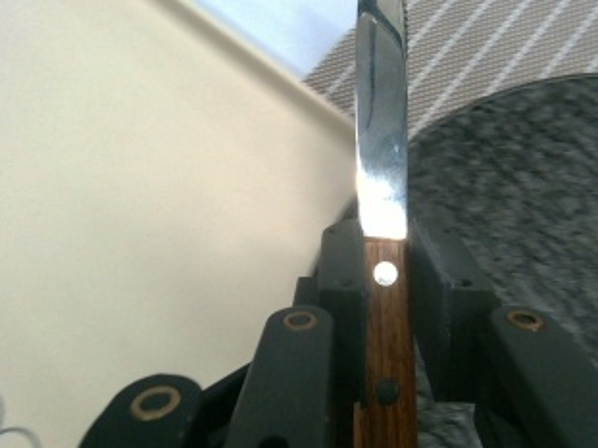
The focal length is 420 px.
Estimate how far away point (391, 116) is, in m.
0.096
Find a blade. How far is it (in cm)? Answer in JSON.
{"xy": [379, 95], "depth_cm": 9.6}
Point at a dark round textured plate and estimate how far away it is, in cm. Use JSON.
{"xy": [587, 174], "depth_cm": 14.1}
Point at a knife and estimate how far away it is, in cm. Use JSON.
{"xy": [385, 416], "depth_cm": 8.4}
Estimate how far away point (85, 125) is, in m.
0.174
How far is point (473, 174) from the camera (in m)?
0.141
